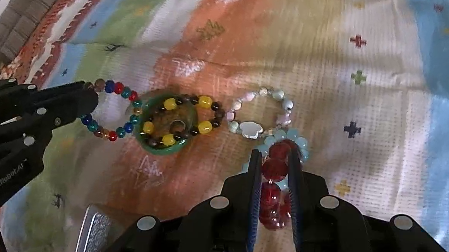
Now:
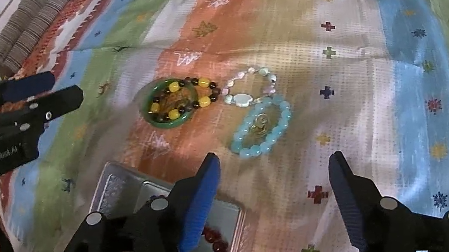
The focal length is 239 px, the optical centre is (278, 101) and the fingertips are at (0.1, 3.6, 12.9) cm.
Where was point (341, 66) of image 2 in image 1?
[371, 97]
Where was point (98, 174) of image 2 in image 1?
[86, 203]
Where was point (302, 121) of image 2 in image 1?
[320, 163]
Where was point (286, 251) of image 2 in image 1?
out of view
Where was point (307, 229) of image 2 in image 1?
out of view
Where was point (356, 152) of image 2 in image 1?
[377, 205]
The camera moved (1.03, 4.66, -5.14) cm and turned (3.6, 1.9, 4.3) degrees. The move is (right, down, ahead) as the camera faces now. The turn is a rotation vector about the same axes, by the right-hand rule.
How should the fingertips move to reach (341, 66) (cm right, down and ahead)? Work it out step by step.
In image 1: (371, 97)
Lens distortion: small
With the camera's turn undone = (371, 97) rotated by (-3.6, -1.9, -4.3) degrees = (362, 105)
Shift in y = 105 − 66 = 39 px
Pixels from centre = 105 − 101 = 4 px
Depth = (focal length × move down − pixels from centre × move ahead) / shift = (239 × 4.66 − 4 × (-5.14)) / 39 = (1113.74 − (-20.56)) / 39 = 1134.3 / 39 = 29.1 cm
Right of the camera ≈ 7.9 cm
Down from the camera ≈ -4.4 cm
Offset = (right, down, depth) − fingertips = (7.9, -4.4, 29.1) − (0.1, 3.6, 12.9) = (7.8, -8.0, 16.2) cm
Between the fingers? no
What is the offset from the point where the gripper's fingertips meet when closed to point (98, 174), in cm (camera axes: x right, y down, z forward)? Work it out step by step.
In image 1: (86, 203)
Lens distortion: too large to triangulate
Depth by eye ≈ 22.8 cm
Right of the camera ≈ -22.9 cm
Down from the camera ≈ 9.3 cm
Offset = (right, down, depth) − fingertips = (-22.9, 9.3, 22.8) − (0.1, 3.6, 12.9) = (-23.0, 5.7, 9.9) cm
Between the fingers? no
